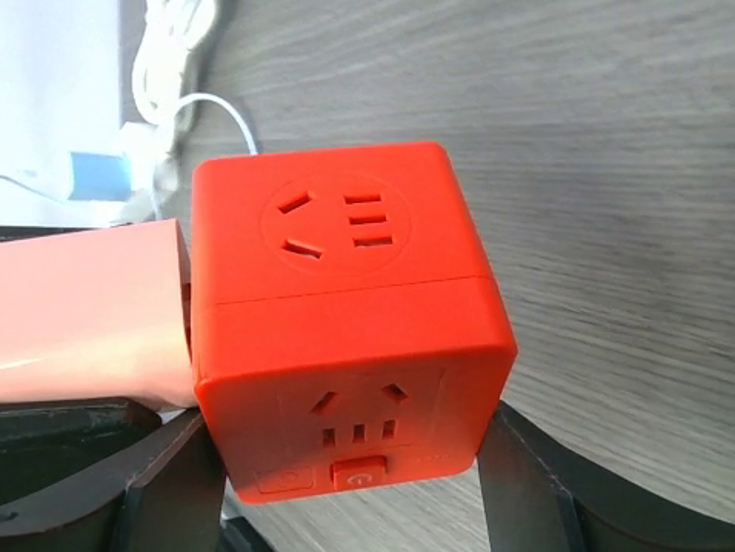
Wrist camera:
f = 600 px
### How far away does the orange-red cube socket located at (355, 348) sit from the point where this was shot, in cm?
approx. 10.5 cm

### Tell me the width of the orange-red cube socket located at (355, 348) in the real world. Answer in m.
approx. 0.057 m

